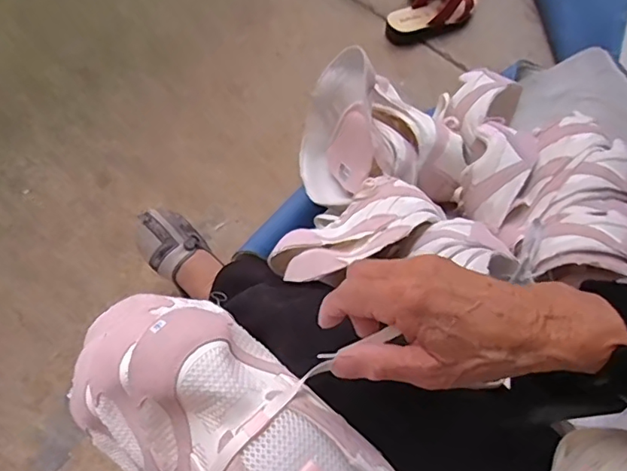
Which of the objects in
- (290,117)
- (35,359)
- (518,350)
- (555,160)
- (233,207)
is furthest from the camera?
(290,117)

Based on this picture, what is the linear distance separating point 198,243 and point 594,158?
53.0cm

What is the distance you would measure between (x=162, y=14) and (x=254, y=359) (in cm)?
103.4

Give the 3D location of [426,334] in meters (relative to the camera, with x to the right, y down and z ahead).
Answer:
(0.062, 0.055, 0.292)

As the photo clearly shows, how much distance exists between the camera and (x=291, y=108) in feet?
3.526

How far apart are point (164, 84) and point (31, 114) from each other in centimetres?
25.7

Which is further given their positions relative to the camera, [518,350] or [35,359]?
[35,359]

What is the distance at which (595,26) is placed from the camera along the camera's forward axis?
133.0 centimetres

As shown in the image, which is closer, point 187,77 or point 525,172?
point 525,172

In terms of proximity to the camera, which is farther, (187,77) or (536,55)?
(536,55)

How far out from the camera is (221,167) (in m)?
0.983

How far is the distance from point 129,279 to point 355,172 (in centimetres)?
40.0

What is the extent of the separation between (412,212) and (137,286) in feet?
1.529

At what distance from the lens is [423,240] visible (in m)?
0.588

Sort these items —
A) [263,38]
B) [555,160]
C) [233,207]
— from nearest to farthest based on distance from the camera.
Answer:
[555,160] → [233,207] → [263,38]

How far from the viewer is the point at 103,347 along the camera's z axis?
372 millimetres

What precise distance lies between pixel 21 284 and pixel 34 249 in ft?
0.209

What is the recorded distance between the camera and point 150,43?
1.129 metres

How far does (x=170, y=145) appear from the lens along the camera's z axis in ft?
3.267

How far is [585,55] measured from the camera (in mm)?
1169

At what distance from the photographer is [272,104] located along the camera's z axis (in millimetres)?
1079

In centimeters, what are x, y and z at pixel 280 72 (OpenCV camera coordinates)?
(-7.2, -33.5, 113.6)

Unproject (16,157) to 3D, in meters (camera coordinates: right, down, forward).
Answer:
(-0.534, -0.137, 0.944)
